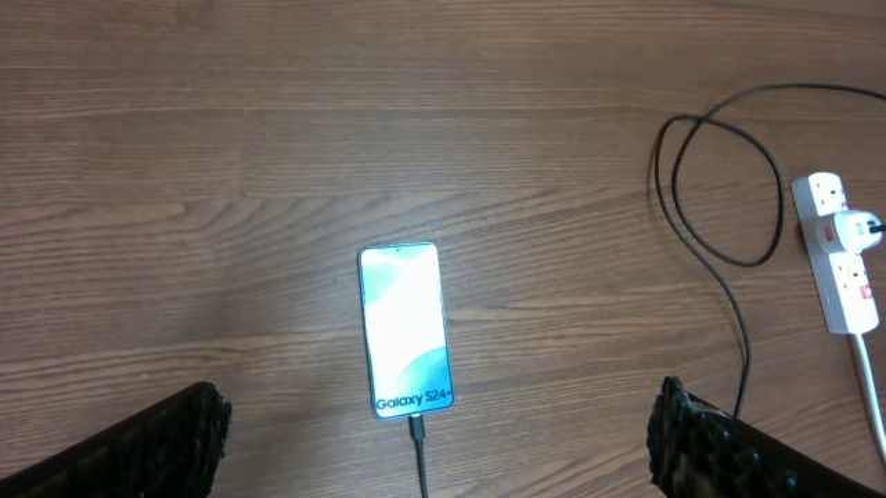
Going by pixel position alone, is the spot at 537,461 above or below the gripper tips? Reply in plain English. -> The spot at 537,461 appears below the gripper tips in the image.
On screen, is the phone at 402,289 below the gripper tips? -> No.
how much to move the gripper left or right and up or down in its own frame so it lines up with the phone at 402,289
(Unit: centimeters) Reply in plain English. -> The sideways and vertical offset from the gripper's axis to the phone at 402,289 is 4.0cm to the left and 15.0cm down.
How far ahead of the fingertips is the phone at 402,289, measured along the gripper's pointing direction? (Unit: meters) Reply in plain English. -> In the pointing direction, the distance still to close between the jaws and the phone at 402,289 is 0.297m.
